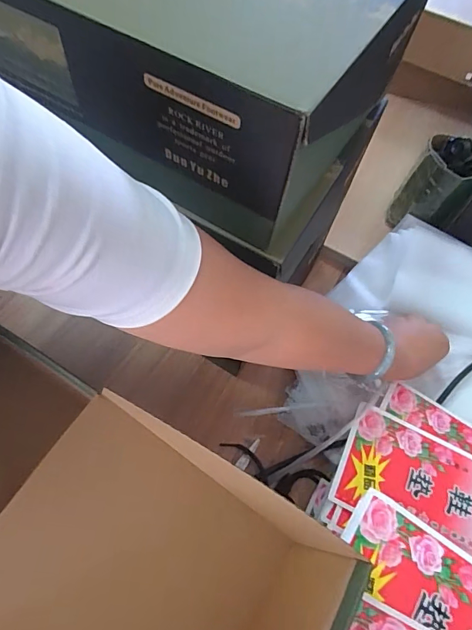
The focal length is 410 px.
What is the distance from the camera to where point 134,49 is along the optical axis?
257mm

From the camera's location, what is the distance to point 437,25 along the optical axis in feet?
2.316

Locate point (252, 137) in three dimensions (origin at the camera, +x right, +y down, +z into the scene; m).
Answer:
(0.009, -0.112, 0.261)

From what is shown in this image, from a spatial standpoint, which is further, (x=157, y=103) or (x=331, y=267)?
(x=331, y=267)

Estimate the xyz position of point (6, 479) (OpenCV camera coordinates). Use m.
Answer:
(-0.295, 0.207, 0.508)

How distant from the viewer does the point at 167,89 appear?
26.6 centimetres

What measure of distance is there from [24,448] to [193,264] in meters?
0.420

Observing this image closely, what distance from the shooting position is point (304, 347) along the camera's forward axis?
0.340 meters

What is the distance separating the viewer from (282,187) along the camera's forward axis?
28.4 centimetres

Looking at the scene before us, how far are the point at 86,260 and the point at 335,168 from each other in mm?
278

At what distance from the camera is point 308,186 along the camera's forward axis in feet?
1.232

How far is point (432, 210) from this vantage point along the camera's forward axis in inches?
24.92

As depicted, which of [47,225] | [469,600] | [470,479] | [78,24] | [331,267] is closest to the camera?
[47,225]

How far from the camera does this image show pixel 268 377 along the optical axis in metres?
0.570

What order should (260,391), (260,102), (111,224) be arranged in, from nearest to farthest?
(111,224), (260,102), (260,391)

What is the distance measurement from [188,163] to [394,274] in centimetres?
38.3

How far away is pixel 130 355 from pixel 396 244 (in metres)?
0.408

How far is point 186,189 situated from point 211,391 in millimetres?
307

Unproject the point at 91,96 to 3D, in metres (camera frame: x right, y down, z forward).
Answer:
(-0.112, -0.167, 0.308)

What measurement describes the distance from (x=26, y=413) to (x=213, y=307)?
14.93 inches

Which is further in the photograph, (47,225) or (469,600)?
(469,600)

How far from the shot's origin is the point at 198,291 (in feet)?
0.951

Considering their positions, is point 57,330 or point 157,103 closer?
point 157,103
